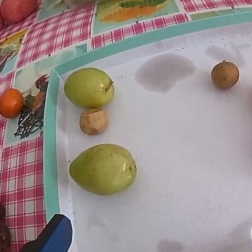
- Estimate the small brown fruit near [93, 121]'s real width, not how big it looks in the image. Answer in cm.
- Maybe 2.6 cm.
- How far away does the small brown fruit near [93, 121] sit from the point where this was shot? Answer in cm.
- Looks like 19.8 cm.
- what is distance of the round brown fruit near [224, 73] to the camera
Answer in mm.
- Estimated at 192 mm.
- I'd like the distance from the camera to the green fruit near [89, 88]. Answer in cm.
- Approximately 19.8 cm.
